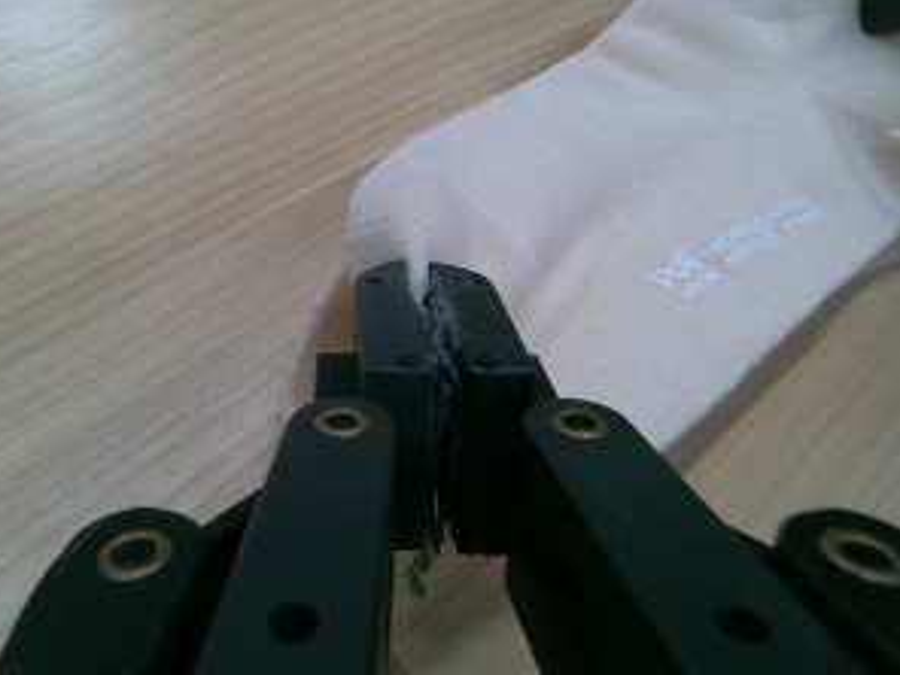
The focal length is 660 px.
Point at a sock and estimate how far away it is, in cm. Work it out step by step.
Pixel: (731, 159)
Edges: (584, 53), (799, 321)
Size in the image = √((799 − 584)² + (321 − 53)²) = 344 px
Real size ≈ 8.7 cm
Distance from the camera = focal length × real size ÷ size in the image = 660 × 8.7 ÷ 344 = 16.7 cm
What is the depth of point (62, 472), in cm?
11.9
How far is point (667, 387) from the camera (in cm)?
12.3
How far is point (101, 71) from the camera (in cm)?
17.0
